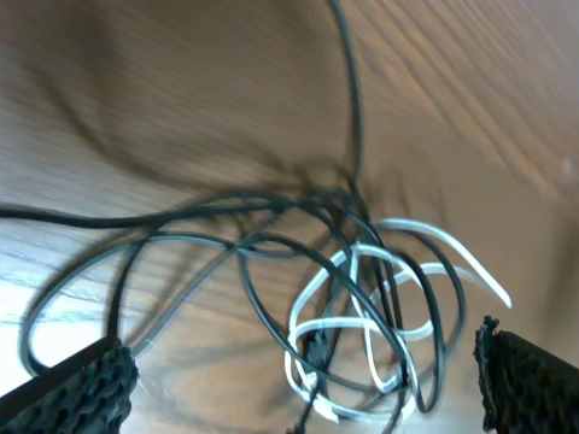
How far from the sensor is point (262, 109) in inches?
8.56

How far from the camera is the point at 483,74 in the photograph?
0.305 meters

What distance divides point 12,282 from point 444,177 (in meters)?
0.286

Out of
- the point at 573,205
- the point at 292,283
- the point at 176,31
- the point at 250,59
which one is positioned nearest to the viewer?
the point at 176,31

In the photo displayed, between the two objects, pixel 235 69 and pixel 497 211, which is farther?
pixel 497 211

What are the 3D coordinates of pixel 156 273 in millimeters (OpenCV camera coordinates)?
(-69, 29, 209)

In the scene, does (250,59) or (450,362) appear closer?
(250,59)

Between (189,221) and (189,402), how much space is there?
0.366ft

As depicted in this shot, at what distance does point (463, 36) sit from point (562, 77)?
0.161 meters

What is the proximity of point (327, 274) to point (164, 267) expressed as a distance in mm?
109

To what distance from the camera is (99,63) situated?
0.572 ft

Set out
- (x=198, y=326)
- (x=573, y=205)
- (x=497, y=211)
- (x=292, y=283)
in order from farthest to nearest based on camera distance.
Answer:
(x=573, y=205), (x=497, y=211), (x=292, y=283), (x=198, y=326)

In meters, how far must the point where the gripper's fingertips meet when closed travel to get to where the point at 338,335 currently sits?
0.202

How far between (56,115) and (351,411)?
289 mm

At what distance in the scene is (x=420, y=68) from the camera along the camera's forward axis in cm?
27.0

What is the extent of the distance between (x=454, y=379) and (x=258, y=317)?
0.830ft

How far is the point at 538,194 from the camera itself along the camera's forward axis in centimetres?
39.2

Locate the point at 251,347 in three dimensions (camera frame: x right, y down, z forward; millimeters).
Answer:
(-24, 83, 251)

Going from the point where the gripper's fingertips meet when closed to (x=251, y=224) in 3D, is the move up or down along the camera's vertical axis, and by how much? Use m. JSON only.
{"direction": "up", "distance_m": 0.029}

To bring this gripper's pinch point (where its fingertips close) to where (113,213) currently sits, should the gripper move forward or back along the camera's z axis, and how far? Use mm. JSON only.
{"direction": "forward", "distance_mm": 96}

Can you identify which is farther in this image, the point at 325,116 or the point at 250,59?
the point at 325,116

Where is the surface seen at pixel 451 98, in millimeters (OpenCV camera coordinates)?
(124, -91, 293)

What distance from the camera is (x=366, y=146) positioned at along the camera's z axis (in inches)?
10.27

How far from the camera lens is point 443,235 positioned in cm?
32.4

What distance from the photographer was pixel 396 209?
11.35 inches

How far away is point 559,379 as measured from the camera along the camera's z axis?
0.221 ft

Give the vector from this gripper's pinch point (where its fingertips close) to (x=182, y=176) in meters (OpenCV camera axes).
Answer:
(-0.058, -0.055, 0.109)
